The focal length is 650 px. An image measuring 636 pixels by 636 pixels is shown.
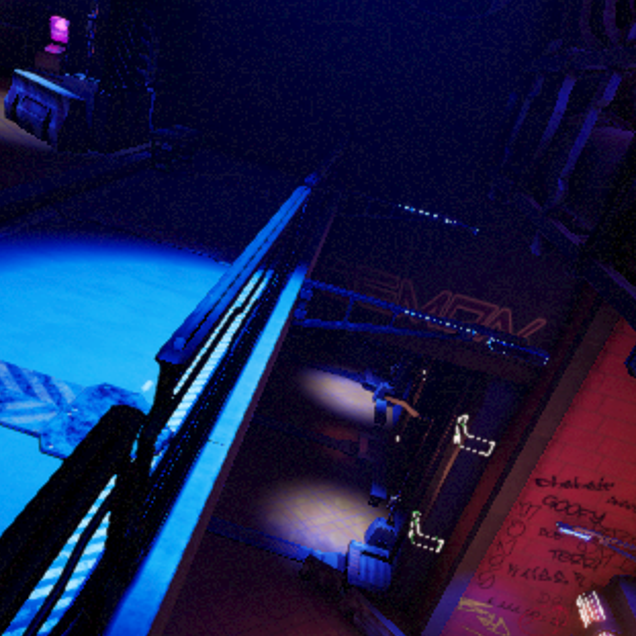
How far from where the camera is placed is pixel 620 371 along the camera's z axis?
16.3 meters

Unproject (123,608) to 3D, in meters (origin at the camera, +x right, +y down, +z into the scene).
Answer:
(-0.92, 1.37, 2.83)

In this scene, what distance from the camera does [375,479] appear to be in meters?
28.0

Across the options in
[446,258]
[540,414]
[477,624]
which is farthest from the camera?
[477,624]

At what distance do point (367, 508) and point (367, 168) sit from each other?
15.1 metres

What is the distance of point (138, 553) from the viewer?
9.68 feet

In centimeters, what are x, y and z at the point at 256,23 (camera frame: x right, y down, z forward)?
(-161, -681, 1697)

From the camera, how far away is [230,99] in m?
17.4

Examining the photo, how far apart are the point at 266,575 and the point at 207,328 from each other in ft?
67.0

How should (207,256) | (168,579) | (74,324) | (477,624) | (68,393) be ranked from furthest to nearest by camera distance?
(477,624), (207,256), (74,324), (68,393), (168,579)

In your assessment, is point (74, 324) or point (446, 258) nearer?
point (74, 324)

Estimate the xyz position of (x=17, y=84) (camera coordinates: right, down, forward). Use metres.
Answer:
(-5.89, -4.42, 13.01)

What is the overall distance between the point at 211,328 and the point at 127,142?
1162 cm

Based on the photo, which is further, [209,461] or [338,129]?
[338,129]

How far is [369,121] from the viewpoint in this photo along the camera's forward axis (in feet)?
56.8

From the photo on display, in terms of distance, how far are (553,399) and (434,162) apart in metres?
6.47

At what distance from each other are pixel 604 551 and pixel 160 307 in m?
15.9

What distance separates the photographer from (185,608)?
1887 centimetres

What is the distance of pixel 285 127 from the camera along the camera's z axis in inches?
687

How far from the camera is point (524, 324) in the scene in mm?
18171

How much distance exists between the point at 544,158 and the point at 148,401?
31.6 feet

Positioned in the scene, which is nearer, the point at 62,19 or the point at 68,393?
the point at 68,393

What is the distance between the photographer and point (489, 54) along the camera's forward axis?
16843 mm
